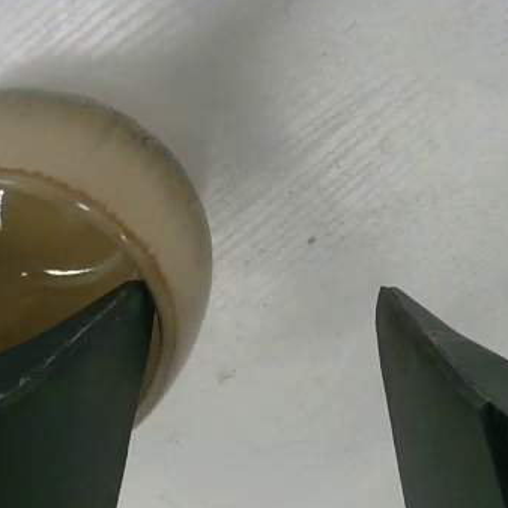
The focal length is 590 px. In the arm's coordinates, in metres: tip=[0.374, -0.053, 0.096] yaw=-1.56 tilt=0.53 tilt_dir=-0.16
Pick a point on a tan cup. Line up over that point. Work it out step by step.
Tan cup: at (11, 205)
Spot straight below the gripper: (248, 199)
Offset right in the image ≈ -0.084 m
Offset up in the image ≈ 0.004 m
Image right, in the arm's axes = (cos(yaw), sin(yaw)) = (cos(-1.56), sin(-1.56)) = (0.011, -1.000)
Image up, in the arm's axes = (-sin(yaw), cos(yaw)) = (1.000, 0.011)
Move = offset right × image right + offset up × image up = -0.084 × (0.011, -1.000) + 0.004 × (1.000, 0.011) = (0.003, 0.084) m
Target = tip + move = (0.374, -0.053) + (0.003, 0.084) = (0.377, 0.031) m
Length of the move = √(0.003² + 0.084²) = 0.084 m
Lined up already (within 0.02 m)? 0.084 ≥ 0.02, so no
